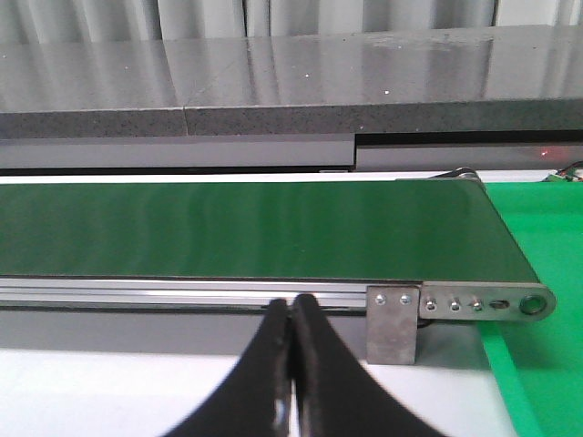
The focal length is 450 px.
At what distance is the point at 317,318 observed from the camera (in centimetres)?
9.9

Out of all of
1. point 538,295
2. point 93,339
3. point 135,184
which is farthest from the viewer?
point 135,184

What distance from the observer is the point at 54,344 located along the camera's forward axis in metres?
0.36

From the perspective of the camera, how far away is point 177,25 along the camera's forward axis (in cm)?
120.3

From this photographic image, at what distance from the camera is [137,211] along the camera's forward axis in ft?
1.30

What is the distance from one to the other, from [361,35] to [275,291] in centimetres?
90.3

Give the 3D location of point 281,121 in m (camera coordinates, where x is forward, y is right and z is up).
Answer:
(0.583, -0.009, 0.112)

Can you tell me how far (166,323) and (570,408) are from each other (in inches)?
11.60

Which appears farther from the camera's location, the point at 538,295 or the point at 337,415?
the point at 538,295

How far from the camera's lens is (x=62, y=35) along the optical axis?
4.109 ft

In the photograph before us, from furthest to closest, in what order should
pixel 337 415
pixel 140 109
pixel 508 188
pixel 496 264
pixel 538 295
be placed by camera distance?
pixel 140 109 → pixel 508 188 → pixel 496 264 → pixel 538 295 → pixel 337 415

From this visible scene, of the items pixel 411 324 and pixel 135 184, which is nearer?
pixel 411 324

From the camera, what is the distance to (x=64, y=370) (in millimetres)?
335

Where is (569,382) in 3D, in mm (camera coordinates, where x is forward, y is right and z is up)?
(298, 186, -115)

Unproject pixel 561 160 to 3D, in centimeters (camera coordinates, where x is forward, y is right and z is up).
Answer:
(58.4, 35.2, 6.1)

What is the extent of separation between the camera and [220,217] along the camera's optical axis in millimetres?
381

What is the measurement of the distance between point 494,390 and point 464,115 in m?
0.35

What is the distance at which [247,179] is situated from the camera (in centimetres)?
62.0

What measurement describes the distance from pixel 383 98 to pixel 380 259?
1.057 feet

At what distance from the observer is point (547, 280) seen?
391mm

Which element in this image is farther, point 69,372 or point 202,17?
point 202,17

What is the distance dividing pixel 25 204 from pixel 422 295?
1.182 feet

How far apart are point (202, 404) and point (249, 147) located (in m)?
0.56
